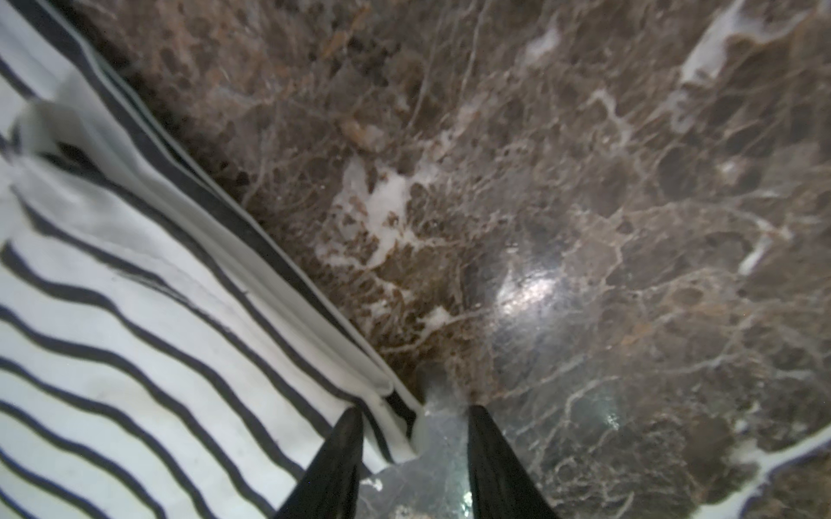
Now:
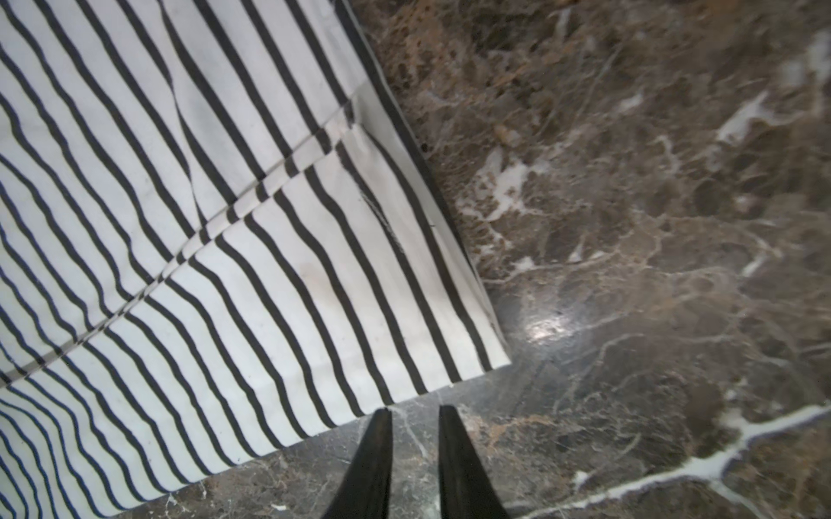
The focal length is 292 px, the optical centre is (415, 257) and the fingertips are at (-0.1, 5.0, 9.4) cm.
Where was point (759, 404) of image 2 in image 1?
[778, 429]
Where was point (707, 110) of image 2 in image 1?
[660, 37]
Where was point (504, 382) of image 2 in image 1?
[447, 471]
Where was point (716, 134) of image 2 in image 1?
[679, 73]
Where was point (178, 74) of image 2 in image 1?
out of view
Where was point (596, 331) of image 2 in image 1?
[554, 385]
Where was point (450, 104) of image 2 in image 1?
[263, 101]
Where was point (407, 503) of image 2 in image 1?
out of view
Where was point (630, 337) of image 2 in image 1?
[601, 383]
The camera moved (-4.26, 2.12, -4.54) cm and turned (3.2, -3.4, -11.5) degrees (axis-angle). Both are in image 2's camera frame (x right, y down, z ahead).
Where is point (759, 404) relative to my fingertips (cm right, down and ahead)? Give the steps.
In image 1: (778, 429)
Lens distortion: small
Without the rotation = (778, 429) rotated by (-3.2, 3.4, 11.5) degrees = (794, 548)
Shift in y = 548 − 404 = 144 px
Pixels from centre = 548 − 257 = 291 px
Depth = (focal length × move down − pixels from centre × move ahead) / shift = (292 × 2.12 − 291 × (-4.54)) / 144 = (619.04 − (-1321.14)) / 144 = 1940.18 / 144 = 13.5 cm
Right of the camera ≈ 16.0 cm
Down from the camera ≈ 6.4 cm
Offset = (right, down, depth) − fingertips = (16.0, 6.4, 13.5) − (-0.1, 5.0, 9.4) = (16.1, 1.4, 4.1) cm
Would the fingertips close on that exact spot? no
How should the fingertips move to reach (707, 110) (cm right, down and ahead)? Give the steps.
In image 1: (660, 37)
Lens distortion: small, but non-square pixels can throw off triangulation
Depth by eye ≈ 11.4 cm
Right of the camera ≈ 11.4 cm
Down from the camera ≈ -5.4 cm
Offset = (right, down, depth) − fingertips = (11.4, -5.4, 11.4) − (-0.1, 5.0, 9.4) = (11.5, -10.4, 2.0) cm
Would the fingertips close on that exact spot? no
